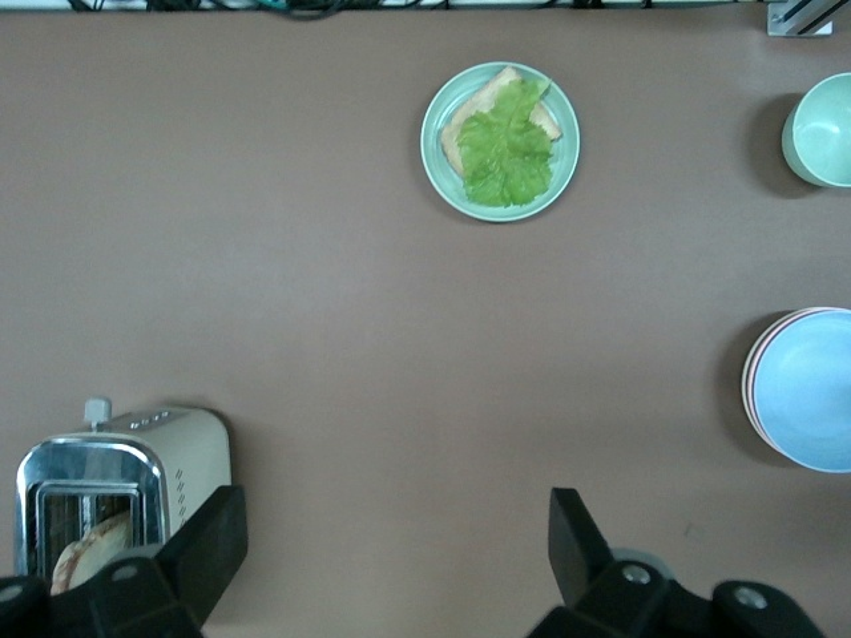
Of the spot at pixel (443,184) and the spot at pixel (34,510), the spot at pixel (443,184) is lower.
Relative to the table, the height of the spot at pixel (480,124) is 4 cm.
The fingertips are 51 cm off the table.
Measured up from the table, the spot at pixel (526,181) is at 2 cm.
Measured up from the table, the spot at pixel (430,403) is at 0 cm.
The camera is 68 cm above the table.
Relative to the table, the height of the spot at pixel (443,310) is 0 cm.
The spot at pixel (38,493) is 17 cm above the table.
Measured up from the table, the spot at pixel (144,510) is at 17 cm.
